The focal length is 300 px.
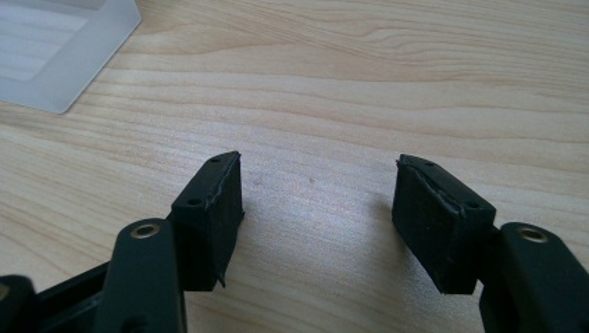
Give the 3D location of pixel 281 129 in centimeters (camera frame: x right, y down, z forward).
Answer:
(-0.5, -1.5, 12.6)

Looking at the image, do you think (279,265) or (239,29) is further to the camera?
(239,29)

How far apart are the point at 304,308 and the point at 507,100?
4.96 inches

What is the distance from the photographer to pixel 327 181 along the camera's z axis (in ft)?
0.375

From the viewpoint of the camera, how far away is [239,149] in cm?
12.1

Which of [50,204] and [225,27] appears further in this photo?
[225,27]

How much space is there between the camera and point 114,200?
11.0cm

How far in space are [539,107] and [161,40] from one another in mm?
181

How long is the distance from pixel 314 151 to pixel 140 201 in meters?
0.068

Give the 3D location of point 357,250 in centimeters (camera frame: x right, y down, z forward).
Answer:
(2.2, 2.9, 10.2)

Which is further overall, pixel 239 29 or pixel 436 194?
pixel 239 29

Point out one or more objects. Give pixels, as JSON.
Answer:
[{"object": "box", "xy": [56, 47]}]

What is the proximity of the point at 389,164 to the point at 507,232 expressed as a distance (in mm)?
59

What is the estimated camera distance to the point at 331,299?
9.4cm

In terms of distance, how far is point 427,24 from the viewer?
0.161 meters

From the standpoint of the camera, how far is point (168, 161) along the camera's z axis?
11.8cm

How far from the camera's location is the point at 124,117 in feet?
0.420

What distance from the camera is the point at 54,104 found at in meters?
0.124
